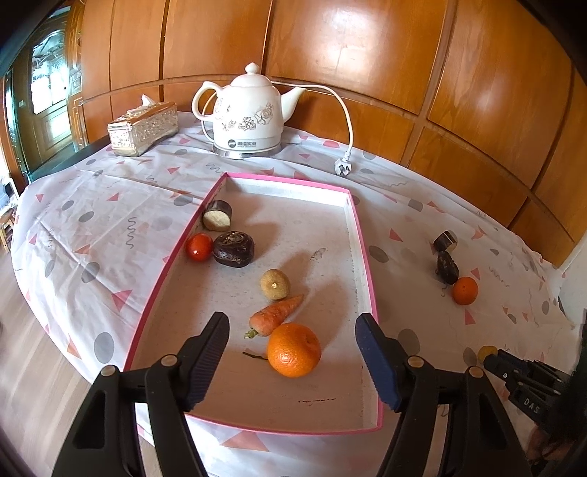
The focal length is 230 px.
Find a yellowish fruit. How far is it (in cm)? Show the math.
Position in the image: (274, 282)
Endpoints: (270, 269), (279, 299)
Size in the image = √((279 − 270)² + (299 − 269)²) = 31 px
Actual size ≈ 2.7 cm
Distance = focal length × actual size / size in the image = 230 × 2.7 / 31 = 20.0 cm
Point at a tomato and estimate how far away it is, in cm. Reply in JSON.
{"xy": [198, 246], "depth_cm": 20.8}
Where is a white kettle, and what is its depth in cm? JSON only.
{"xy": [249, 115], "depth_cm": 34.9}
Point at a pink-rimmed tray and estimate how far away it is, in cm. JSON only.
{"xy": [302, 226], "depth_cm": 28.4}
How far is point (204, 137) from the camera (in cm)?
47.1
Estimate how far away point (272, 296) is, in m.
0.194
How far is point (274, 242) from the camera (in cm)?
25.7
